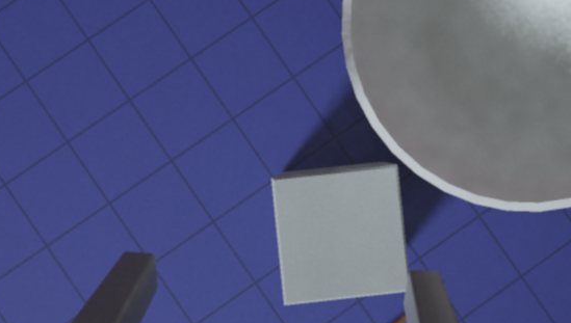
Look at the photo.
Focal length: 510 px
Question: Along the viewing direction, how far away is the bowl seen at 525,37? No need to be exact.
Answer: About 9 inches.

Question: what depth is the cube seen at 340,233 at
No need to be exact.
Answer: About 7 inches.

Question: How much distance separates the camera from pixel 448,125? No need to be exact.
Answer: About 9 inches.

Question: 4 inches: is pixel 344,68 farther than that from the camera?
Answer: Yes.

